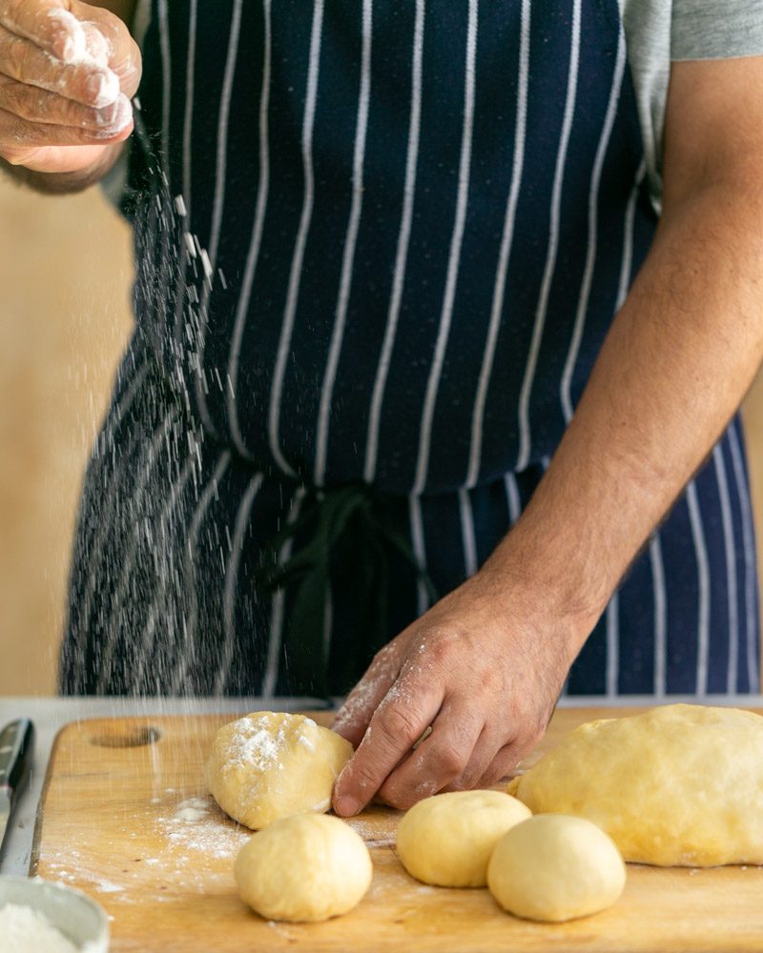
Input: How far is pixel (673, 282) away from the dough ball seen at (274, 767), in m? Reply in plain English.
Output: roughly 0.357 m
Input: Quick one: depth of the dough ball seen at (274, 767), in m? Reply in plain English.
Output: 0.899 m from the camera.
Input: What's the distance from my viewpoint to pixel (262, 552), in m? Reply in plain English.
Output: That's 1.126 m.
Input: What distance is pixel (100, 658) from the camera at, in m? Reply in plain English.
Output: It's about 1.140 m away.
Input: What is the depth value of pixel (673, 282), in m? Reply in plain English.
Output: 1.020 m from the camera.
